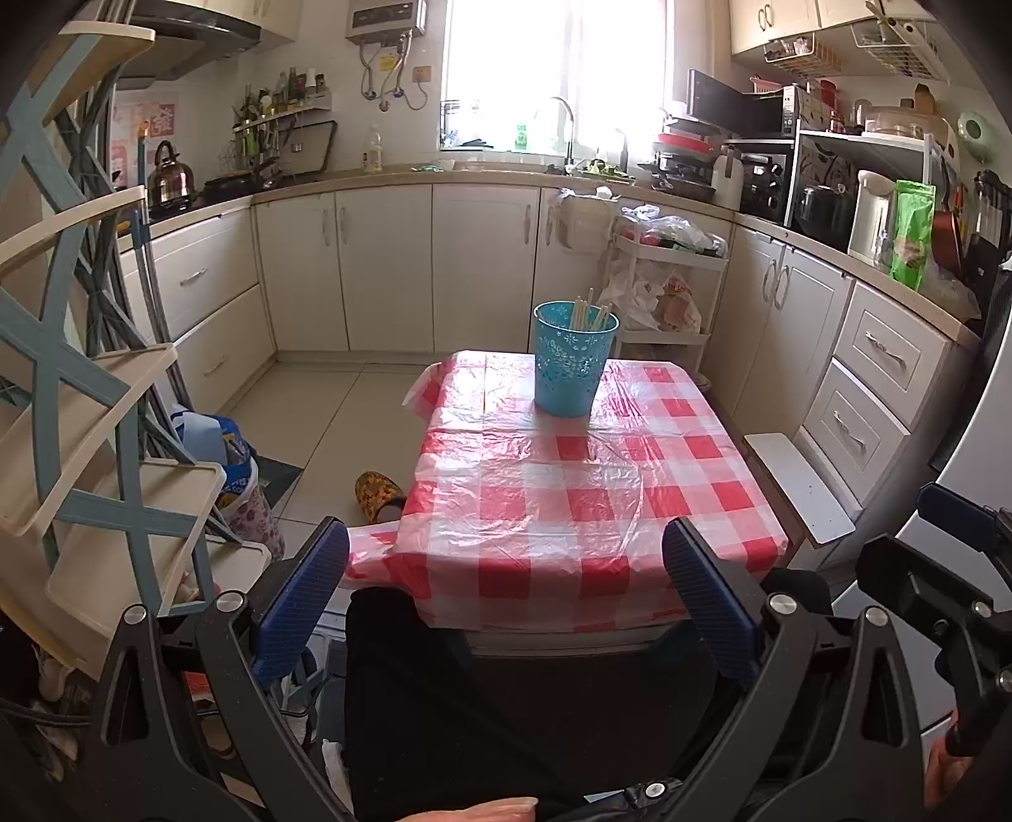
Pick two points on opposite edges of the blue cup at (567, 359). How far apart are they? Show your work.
True size ≈ 10.8 cm
Edge pixels: (535, 350), (603, 369)
Apparent size = √((603 − 535)² + (369 − 350)²) = 71 px
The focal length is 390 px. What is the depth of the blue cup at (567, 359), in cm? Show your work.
Distance from the camera = focal length × true size ÷ apparent size = 390 × 10.8 ÷ 71 = 59.3 cm
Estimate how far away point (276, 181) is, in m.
1.34
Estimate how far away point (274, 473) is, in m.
1.02
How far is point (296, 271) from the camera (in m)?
1.32
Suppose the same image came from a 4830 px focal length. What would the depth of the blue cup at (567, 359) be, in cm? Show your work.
Distance from the camera = focal length × true size ÷ apparent size = 4830 × 10.8 ÷ 71 = 734.7 cm
